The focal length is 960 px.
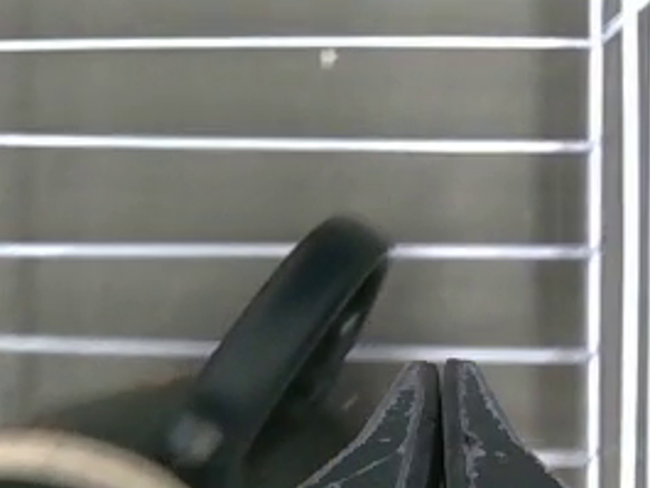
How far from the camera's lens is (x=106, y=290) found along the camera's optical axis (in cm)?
31.8

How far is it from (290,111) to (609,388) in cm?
13.0

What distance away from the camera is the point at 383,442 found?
106mm

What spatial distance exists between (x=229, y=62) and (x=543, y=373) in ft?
0.45

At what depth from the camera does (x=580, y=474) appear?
28.7 cm

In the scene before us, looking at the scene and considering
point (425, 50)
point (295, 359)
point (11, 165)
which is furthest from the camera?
point (11, 165)

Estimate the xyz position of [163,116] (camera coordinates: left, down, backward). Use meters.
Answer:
(0.050, -0.040, -0.313)

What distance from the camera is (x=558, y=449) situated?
0.946 feet

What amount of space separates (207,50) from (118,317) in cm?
8.9

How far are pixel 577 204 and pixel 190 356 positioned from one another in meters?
0.13

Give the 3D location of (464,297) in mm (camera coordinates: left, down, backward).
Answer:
(-43, 17, -294)

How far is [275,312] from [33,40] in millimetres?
149

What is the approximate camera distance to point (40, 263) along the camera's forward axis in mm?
323

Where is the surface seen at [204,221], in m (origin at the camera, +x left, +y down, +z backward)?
(0.037, -0.007, -0.311)

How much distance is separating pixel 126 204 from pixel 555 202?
0.443 ft

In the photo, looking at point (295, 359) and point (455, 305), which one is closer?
point (295, 359)

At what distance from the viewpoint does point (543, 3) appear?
0.29m

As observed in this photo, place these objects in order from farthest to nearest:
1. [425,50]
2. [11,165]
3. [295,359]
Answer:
[11,165] → [425,50] → [295,359]

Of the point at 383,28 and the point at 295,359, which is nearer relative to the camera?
the point at 295,359

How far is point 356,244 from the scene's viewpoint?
0.24 metres

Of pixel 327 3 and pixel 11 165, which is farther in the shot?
pixel 11 165

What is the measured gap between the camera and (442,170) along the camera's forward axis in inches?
11.58

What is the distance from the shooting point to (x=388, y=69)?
0.974 ft
